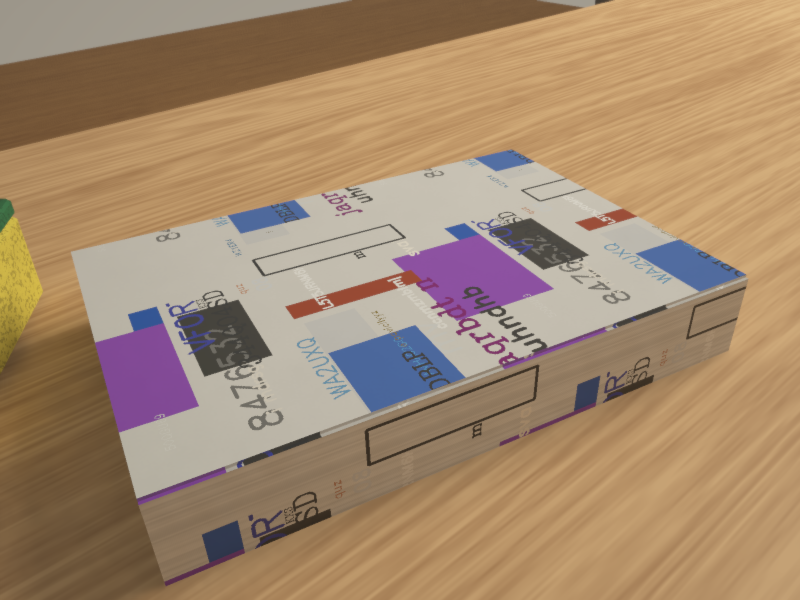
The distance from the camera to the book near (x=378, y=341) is 7.5 in.
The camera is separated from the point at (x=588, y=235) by 9.4 in.
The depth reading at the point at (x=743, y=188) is 13.1 in.
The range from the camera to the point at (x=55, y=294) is 10.7 in.
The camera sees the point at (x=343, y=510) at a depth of 7.0 in.
